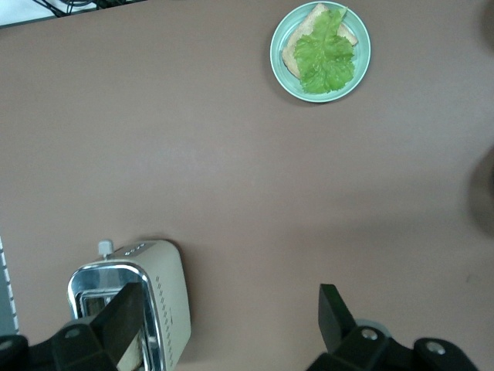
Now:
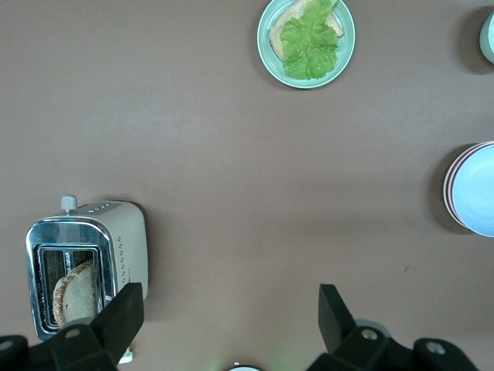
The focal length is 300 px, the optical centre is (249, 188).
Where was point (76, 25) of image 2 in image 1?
[98, 77]
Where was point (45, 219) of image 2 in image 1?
[84, 267]
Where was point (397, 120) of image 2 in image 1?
[429, 119]
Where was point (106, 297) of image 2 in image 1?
[149, 340]
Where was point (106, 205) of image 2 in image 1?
[141, 246]
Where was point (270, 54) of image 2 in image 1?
[286, 74]
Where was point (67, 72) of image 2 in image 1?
[94, 122]
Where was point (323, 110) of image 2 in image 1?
[348, 121]
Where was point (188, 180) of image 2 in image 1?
[219, 210]
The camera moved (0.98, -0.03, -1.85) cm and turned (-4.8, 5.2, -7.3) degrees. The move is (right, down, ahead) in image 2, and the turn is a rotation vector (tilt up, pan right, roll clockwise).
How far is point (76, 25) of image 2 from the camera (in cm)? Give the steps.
Match in image 1: (98, 77)
Lens distortion: small
Without the rotation = (98, 77) rotated by (4.8, -5.2, 7.3) degrees = (74, 19)
Parallax in y = 19 − 25 = -6 px, too small to triangulate
Depth by eye ≈ 61.7 cm
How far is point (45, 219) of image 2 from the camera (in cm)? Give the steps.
Match in image 1: (84, 267)
Lens distortion: small
Without the rotation = (84, 267) rotated by (4.8, -5.2, 7.3) degrees = (42, 220)
Parallax in x = 42 − 45 = -3 px, too small to triangulate
Depth by eye ≈ 49.9 cm
